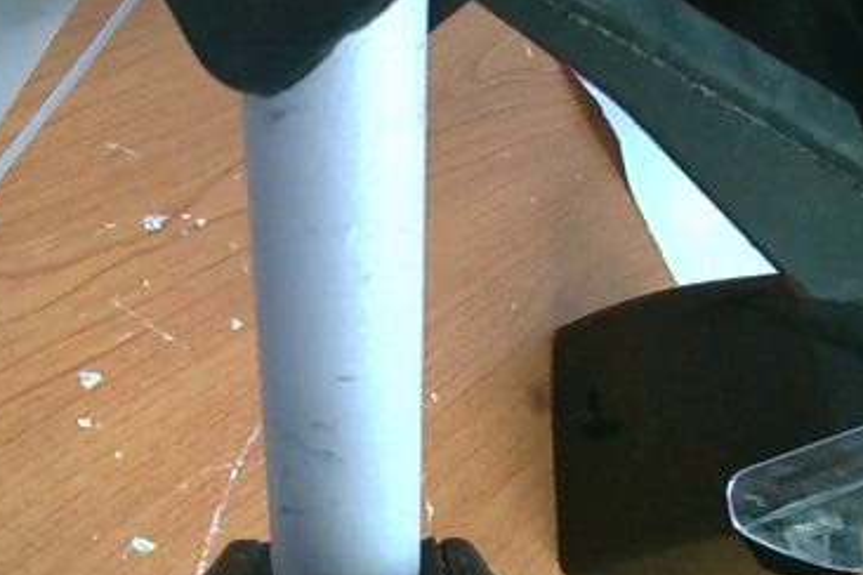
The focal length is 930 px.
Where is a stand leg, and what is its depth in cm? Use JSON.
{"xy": [338, 140], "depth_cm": 6.1}
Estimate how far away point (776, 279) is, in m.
0.311
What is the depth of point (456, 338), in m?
0.343
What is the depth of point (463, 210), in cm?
37.4
